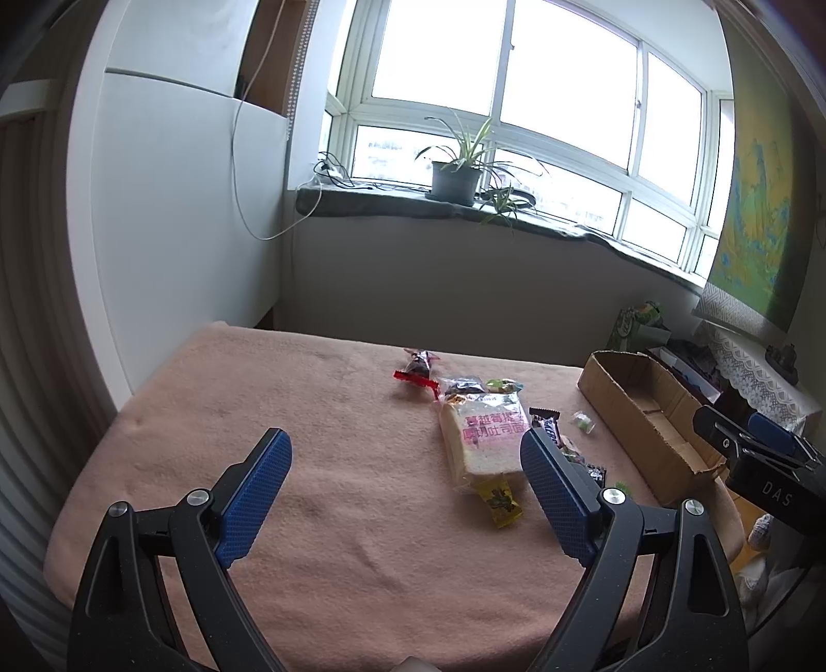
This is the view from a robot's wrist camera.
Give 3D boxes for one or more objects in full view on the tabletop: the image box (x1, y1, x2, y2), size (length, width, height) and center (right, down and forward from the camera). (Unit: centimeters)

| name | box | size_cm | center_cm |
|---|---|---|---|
| yellow snack packet | [473, 478, 523, 528] | [4.7, 2.2, 2.7] | [7.6, 14.6, 24.6] |

